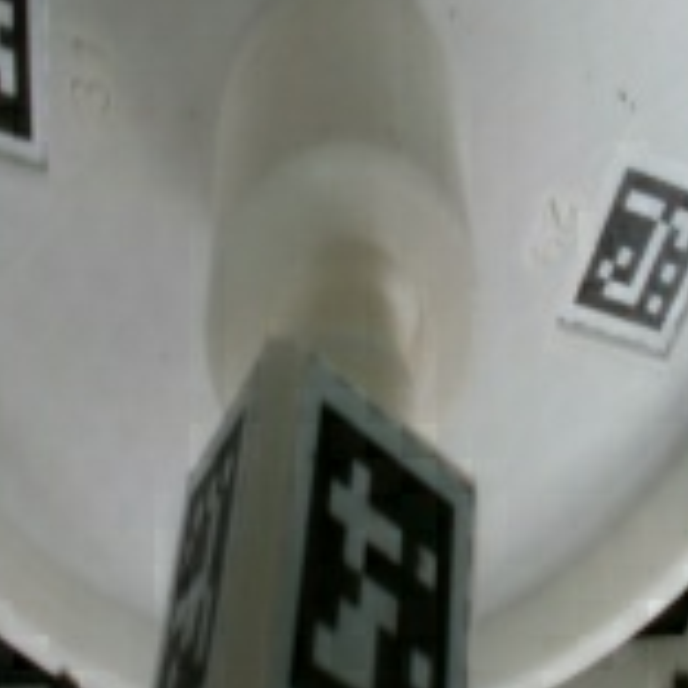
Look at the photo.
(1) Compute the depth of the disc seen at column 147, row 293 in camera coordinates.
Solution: The camera sees the disc seen at column 147, row 293 at a depth of 14.0 centimeters.
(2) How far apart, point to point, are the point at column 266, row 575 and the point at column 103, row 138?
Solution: The distance of the point at column 266, row 575 from the point at column 103, row 138 is about 7.1 centimeters.
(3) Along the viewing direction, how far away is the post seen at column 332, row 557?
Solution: The distance between the lens and the post seen at column 332, row 557 is 7.6 centimeters.
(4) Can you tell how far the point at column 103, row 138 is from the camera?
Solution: From where the picture was taken, the point at column 103, row 138 is about 12.4 centimeters away.
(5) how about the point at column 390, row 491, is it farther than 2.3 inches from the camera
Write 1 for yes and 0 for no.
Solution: 1
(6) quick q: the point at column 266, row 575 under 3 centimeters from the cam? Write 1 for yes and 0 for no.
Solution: 0
